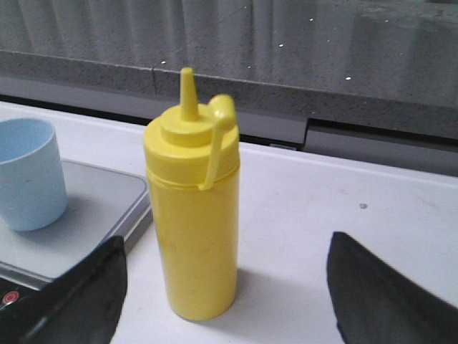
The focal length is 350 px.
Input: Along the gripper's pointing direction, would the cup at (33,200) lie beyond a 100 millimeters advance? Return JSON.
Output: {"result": true}
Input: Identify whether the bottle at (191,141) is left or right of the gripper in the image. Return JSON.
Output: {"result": "left"}
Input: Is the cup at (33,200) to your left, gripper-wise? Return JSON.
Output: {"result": true}
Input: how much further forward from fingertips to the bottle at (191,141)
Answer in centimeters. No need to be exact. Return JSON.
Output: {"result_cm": 10}
